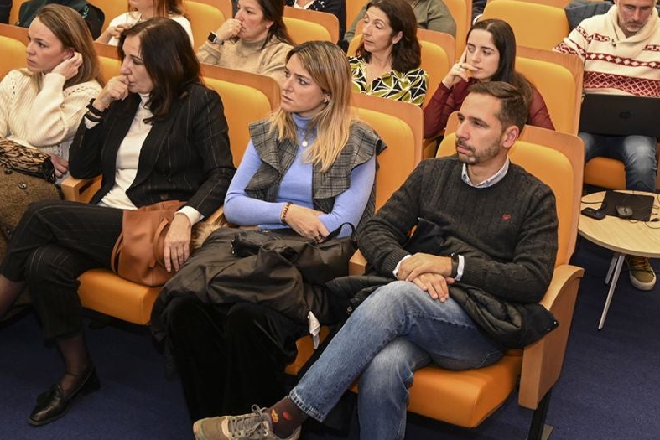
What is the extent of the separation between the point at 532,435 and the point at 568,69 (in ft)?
4.64

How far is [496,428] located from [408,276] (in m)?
0.75

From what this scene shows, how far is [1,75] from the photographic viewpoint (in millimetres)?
3919

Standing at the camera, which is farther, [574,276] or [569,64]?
[569,64]

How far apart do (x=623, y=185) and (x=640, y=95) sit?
0.37 meters

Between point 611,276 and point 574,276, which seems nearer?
point 574,276

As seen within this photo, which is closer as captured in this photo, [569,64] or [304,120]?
[304,120]

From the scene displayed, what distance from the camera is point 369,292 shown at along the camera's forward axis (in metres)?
2.70

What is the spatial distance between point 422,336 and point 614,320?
1315 mm

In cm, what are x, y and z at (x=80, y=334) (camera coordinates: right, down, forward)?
(-77, 35, 316)

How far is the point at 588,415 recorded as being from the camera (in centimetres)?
311

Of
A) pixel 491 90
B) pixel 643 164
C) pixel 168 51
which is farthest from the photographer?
pixel 643 164

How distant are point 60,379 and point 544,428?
1.53 meters

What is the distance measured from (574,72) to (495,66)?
1.32 ft

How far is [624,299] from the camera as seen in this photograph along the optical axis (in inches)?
146

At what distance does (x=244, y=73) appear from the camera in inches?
134

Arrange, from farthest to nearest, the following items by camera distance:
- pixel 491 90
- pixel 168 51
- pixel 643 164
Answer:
pixel 643 164, pixel 168 51, pixel 491 90

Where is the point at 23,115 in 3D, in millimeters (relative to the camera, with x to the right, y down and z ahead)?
(-1054, -370, 3464)

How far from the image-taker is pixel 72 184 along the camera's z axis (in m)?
3.37

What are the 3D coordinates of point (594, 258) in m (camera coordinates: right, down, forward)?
(1.11, 0.16, 4.05)

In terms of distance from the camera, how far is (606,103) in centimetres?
369

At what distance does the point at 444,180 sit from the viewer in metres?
2.78

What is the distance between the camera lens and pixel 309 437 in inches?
121
